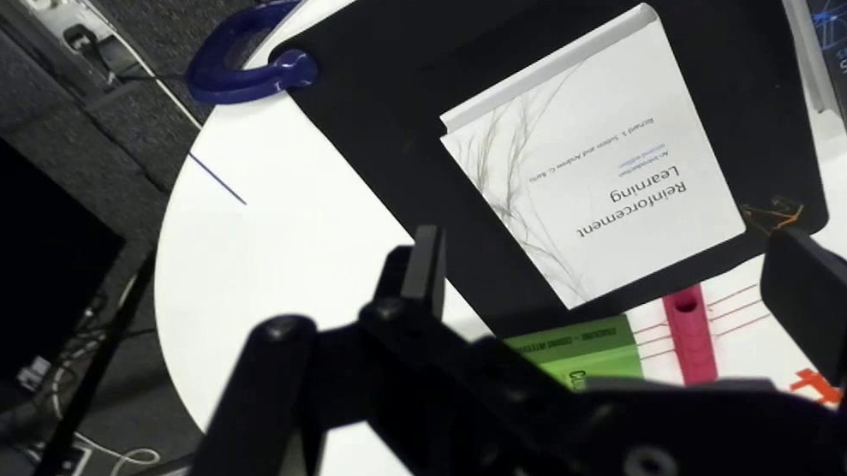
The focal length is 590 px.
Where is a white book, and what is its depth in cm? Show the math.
Pixel: (577, 144)
Edges: (498, 215), (697, 115)
Apparent span = sqrt((697 - 498)^2 + (215 - 115)^2) = 223 px
Physical span ≈ 18.3 cm
Distance from the camera = focal length * physical span / apparent span = 590 * 18.3 / 223 = 48.4 cm
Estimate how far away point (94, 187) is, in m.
1.415
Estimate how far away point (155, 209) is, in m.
1.459
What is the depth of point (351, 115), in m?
0.486
